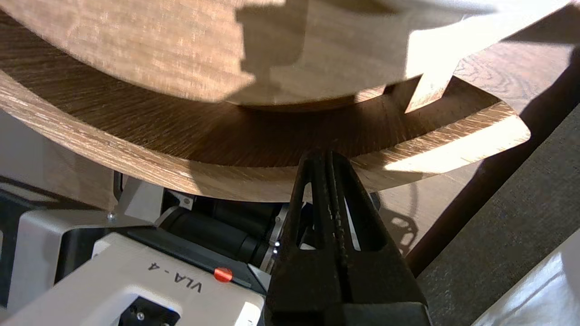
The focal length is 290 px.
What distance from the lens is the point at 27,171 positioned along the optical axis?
105.4 centimetres

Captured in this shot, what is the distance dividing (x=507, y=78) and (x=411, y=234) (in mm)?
438

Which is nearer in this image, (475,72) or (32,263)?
(32,263)

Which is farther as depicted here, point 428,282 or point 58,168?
point 58,168

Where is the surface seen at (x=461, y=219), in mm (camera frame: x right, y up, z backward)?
(438, -139, -747)

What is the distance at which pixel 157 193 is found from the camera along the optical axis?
61.5cm

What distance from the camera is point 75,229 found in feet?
1.089

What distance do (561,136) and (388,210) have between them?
39.0cm

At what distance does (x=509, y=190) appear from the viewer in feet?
1.836

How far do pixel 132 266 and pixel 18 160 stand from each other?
109.6cm

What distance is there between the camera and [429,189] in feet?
2.420

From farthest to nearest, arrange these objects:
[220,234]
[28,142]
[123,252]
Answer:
1. [28,142]
2. [220,234]
3. [123,252]

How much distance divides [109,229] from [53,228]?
5.7 centimetres

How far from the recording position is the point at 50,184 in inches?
41.26

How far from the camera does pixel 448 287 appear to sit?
1.936 feet

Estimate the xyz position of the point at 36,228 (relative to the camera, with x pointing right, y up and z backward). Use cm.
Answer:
(-29.2, -7.2, -33.2)

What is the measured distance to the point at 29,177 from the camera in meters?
1.052

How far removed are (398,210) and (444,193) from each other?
0.390 feet

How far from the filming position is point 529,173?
531 mm

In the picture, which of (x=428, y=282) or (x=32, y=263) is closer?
(x=32, y=263)

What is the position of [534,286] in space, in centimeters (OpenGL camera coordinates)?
(34.4, -17.1, -40.8)

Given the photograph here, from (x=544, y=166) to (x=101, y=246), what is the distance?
687 millimetres

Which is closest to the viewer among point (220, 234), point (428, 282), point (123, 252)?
point (123, 252)
